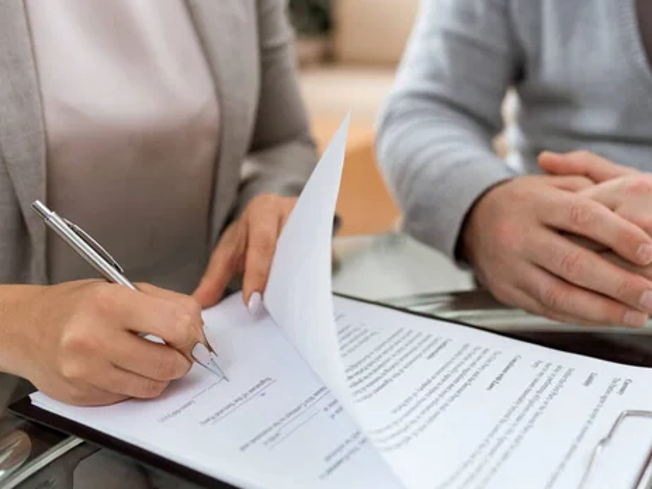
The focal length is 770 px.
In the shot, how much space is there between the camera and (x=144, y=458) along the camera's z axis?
0.43 m

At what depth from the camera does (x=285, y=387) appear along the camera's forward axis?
49 cm

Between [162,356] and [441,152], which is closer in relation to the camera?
[162,356]

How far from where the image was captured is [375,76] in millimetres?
3882

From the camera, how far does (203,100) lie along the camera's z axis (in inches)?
31.9

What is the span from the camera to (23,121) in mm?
679

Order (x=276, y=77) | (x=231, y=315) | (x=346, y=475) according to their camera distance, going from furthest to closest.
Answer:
1. (x=276, y=77)
2. (x=231, y=315)
3. (x=346, y=475)

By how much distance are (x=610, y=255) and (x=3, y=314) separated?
48cm

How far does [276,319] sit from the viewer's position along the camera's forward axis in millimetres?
576

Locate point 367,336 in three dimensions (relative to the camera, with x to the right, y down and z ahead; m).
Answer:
(0.03, 0.07, 0.58)

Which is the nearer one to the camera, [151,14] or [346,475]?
[346,475]

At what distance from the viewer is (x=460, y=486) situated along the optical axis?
381mm

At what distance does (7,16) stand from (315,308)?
0.42 meters

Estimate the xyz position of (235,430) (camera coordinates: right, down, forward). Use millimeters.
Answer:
(-52, 107, 444)

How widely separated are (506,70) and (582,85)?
0.11 metres

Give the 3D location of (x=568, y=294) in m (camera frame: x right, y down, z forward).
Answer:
(0.20, 0.04, 0.64)

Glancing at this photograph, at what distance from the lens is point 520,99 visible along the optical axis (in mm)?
1004

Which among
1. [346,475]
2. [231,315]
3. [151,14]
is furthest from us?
[151,14]

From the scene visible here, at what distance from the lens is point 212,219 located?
0.88 metres

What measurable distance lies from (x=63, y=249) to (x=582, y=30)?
24.7 inches

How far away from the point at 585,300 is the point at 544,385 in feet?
0.55

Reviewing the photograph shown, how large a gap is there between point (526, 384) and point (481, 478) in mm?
119
